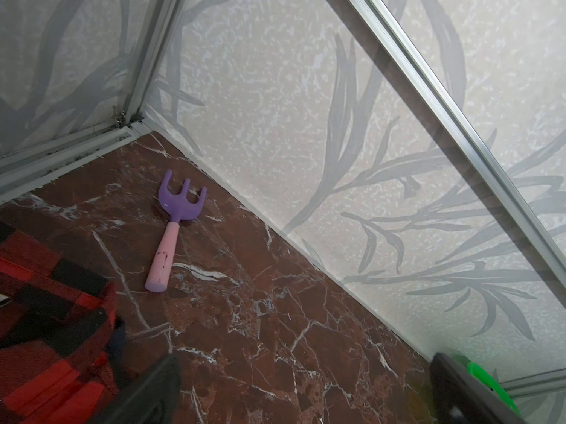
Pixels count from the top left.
If grasping right here misses the pink handle, was the gripper too far to the right or left in the camera view?
Answer:
right
If I tell the robot to shift its gripper rightward in the camera frame, will that help it reach the pink handle?
Answer:
no
